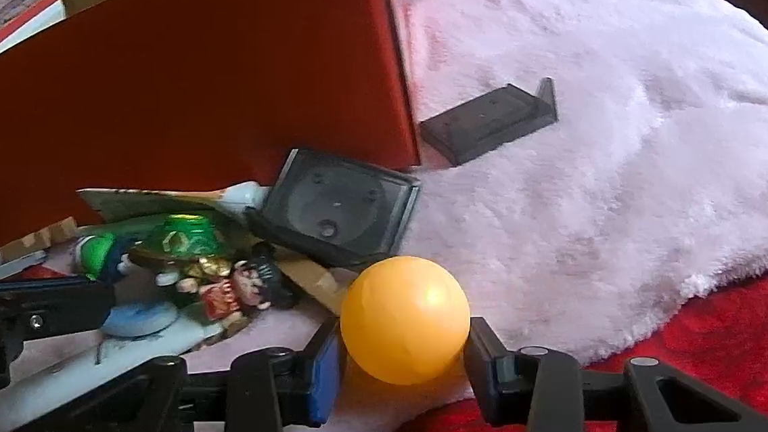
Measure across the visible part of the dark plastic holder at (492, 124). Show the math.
True size: about 6.9 cm
Edge pixels: (432, 147), (554, 92)
Apparent size = sqrt((554 - 432)^2 + (147 - 92)^2) = 134 px
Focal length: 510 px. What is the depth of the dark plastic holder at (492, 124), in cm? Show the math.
Distance = focal length * true size / apparent size = 510 * 6.9 / 134 = 26.3 cm
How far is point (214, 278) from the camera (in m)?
0.20
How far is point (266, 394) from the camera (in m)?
0.08
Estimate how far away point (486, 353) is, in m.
0.11
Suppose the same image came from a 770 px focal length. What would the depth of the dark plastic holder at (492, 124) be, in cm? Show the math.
Distance = focal length * true size / apparent size = 770 * 6.9 / 134 = 39.6 cm
